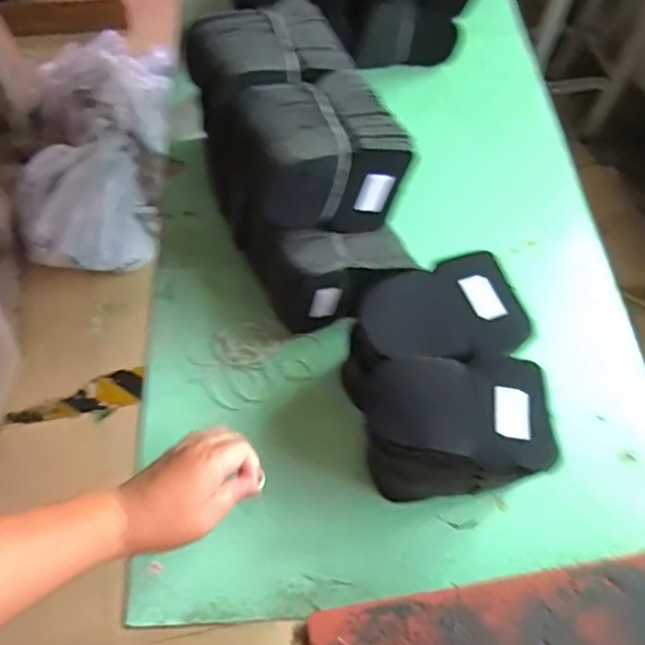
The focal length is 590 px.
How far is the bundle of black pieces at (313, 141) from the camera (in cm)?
58.1
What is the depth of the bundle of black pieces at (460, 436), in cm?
52.8
